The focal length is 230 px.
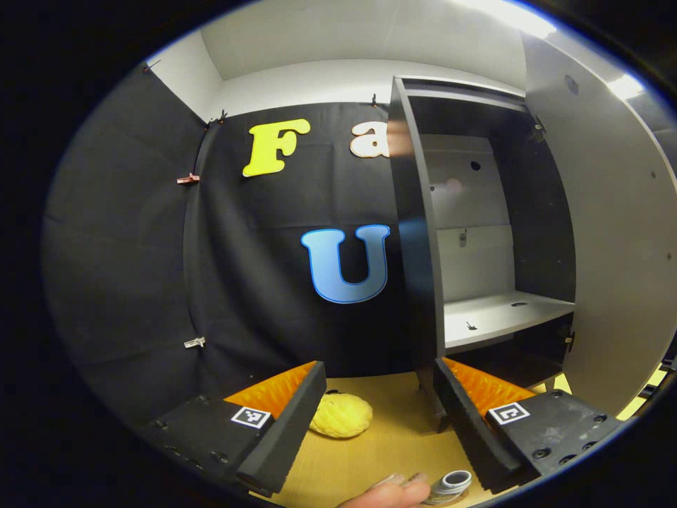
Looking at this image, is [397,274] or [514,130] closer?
[514,130]

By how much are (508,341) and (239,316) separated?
993 millimetres

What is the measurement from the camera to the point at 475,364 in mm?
485

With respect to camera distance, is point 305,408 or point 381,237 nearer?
point 305,408

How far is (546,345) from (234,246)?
1108mm

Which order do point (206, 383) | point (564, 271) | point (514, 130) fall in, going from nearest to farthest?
point (564, 271)
point (514, 130)
point (206, 383)

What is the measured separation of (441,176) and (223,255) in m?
0.84

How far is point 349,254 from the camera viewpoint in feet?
2.66

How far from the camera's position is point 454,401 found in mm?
84

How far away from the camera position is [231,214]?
0.82 meters

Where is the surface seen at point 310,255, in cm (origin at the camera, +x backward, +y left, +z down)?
(-81.2, 10.2, 0.4)

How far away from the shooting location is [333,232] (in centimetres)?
81.8

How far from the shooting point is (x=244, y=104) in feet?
2.95

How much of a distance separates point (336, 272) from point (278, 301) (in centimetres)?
24.9

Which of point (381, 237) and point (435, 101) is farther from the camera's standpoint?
point (381, 237)

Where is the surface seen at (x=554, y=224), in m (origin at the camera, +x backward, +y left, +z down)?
(-0.353, -0.514, -0.086)

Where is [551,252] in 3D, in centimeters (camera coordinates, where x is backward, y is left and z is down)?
(-37.5, -52.5, -0.6)

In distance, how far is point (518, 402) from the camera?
5.5 centimetres

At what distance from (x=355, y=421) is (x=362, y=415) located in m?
0.03

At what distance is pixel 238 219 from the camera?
824 mm

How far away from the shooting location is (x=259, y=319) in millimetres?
798

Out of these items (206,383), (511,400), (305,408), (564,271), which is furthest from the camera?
(206,383)

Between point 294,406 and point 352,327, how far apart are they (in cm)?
73.4
